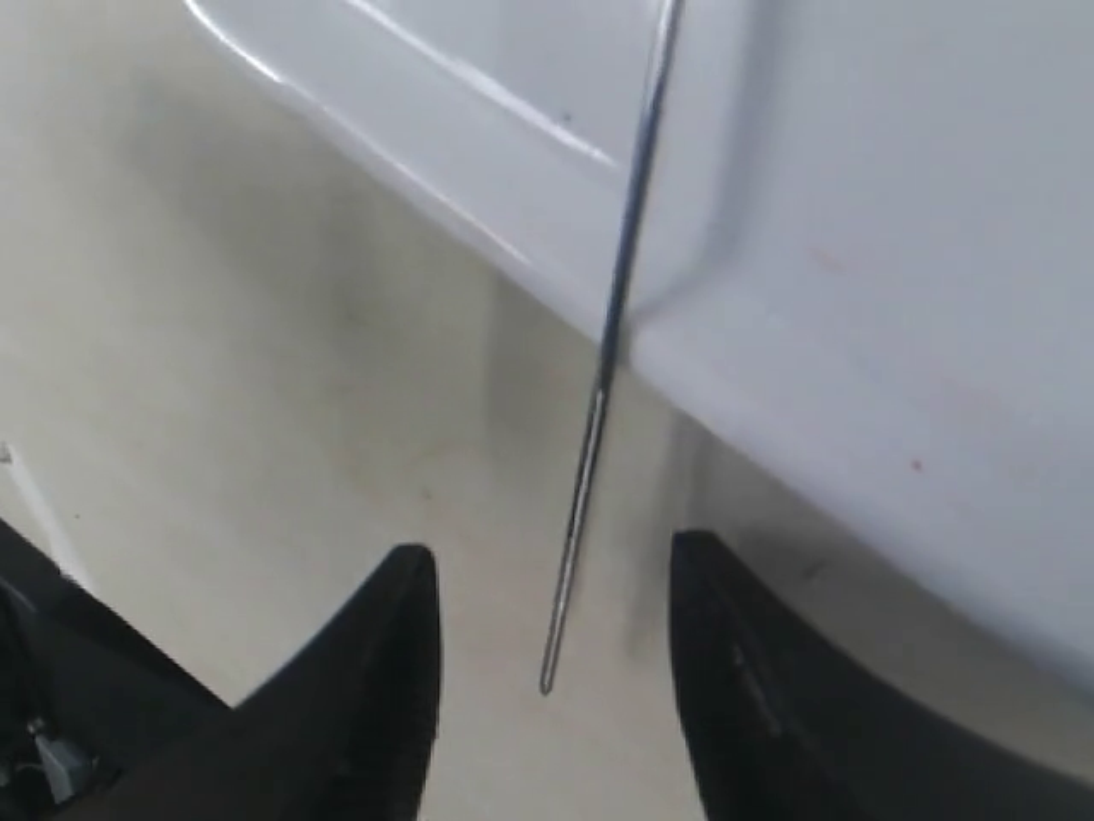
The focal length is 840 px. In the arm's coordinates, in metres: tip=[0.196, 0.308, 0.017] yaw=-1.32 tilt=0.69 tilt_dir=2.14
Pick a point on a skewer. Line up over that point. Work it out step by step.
Skewer: pixel (599, 394)
Going straight down, the gripper lands at: (633, 534)
Offset right in the picture: about -0.009 m
Offset up in the picture: about 0.023 m
Picture right, in the arm's axes = (cos(yaw), sin(yaw)) = (cos(-1.32), sin(-1.32)) = (0.248, -0.969)
Picture up, in the arm's axes = (-sin(yaw), cos(yaw)) = (0.969, 0.248)
Move = offset right * picture right + offset up * picture up = -0.009 * (0.248, -0.969) + 0.023 * (0.969, 0.248) = (0.020, 0.014) m
New position = tip + move = (0.196, 0.308) + (0.020, 0.014) = (0.216, 0.322) m
Distance to move = sqrt(0.020^2 + 0.014^2) = 0.024 m
Lined up before the move (within 0.02 m)? 0.024 >= 0.02, so no
